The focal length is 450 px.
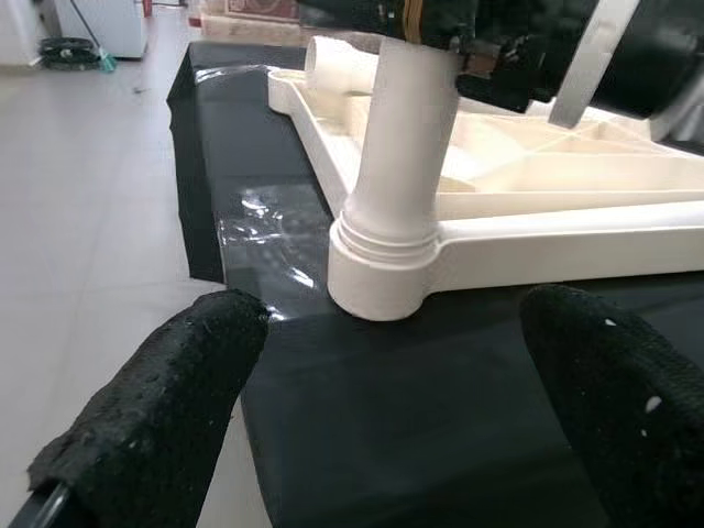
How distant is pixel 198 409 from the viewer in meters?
0.070

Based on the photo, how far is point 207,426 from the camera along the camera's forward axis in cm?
7.2

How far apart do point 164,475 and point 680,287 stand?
35.2 cm

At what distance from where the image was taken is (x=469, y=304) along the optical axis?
270 millimetres

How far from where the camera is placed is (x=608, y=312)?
80 millimetres

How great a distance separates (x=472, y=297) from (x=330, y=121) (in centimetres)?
25.9

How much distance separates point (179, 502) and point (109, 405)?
0.018m

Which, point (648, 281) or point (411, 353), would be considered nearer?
point (411, 353)

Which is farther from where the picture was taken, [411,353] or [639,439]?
[411,353]

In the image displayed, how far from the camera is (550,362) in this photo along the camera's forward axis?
9.0cm

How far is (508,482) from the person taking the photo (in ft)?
0.626

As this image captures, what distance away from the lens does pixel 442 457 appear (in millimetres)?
194

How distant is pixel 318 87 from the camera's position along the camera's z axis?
438 millimetres

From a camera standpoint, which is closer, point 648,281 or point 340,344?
point 340,344

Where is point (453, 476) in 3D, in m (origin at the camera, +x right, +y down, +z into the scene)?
(0.042, 0.089, 0.189)

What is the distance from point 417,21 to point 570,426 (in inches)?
5.13

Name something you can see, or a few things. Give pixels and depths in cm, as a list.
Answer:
- socket (378, 275): 22.6 cm

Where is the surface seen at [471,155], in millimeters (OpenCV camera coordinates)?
(113, -107, 434)
